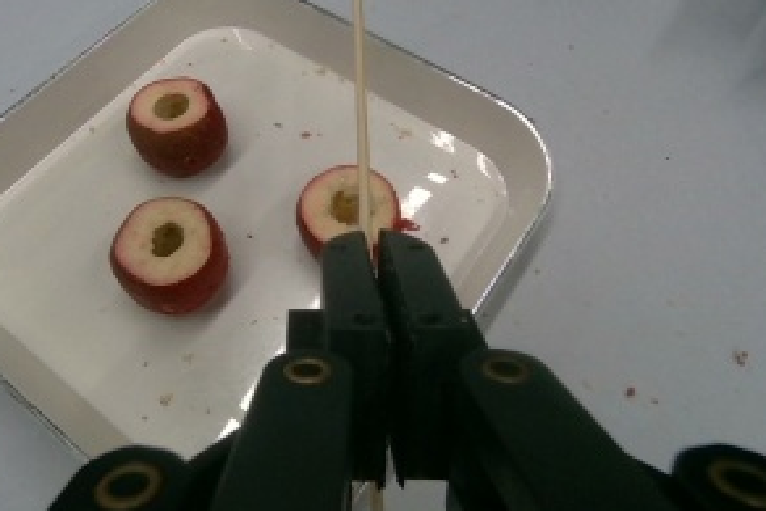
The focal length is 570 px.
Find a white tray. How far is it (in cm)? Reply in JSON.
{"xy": [132, 376], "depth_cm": 15.3}
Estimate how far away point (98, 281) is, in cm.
16.7
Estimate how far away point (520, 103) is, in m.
0.200
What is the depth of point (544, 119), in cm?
19.7
